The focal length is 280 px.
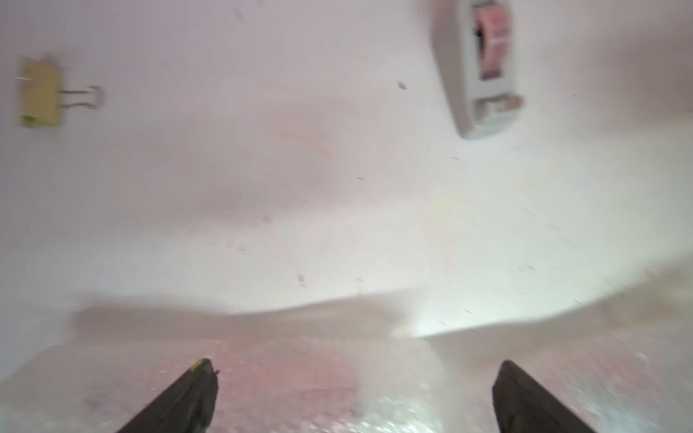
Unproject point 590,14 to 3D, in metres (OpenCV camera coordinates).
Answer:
(0.262, -0.203, 0.299)

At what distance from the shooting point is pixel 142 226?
267 mm

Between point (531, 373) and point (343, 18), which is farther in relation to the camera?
point (343, 18)

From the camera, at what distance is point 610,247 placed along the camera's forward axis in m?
0.28

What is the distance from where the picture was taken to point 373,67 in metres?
0.29

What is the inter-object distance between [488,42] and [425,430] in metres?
0.30

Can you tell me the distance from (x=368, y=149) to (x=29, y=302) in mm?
338

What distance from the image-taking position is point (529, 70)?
11.47 inches

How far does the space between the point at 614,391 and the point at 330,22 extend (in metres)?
0.40

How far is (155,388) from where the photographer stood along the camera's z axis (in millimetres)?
219

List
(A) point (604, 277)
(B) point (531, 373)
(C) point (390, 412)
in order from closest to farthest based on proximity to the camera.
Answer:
1. (C) point (390, 412)
2. (B) point (531, 373)
3. (A) point (604, 277)

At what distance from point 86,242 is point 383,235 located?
27.7 cm

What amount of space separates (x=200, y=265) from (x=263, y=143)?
0.404 feet

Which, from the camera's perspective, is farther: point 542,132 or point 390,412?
point 542,132

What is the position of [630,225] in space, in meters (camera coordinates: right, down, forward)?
(0.286, 0.008, 0.281)

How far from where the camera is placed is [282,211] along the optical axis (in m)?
0.27

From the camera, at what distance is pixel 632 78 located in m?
0.29

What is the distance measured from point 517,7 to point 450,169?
18.2 centimetres

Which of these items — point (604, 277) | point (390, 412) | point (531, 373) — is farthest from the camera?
point (604, 277)

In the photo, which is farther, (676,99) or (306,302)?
(676,99)

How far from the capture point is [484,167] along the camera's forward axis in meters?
0.28

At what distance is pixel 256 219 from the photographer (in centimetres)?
27.0

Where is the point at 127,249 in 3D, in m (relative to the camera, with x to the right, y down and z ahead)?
(-0.204, 0.029, 0.265)
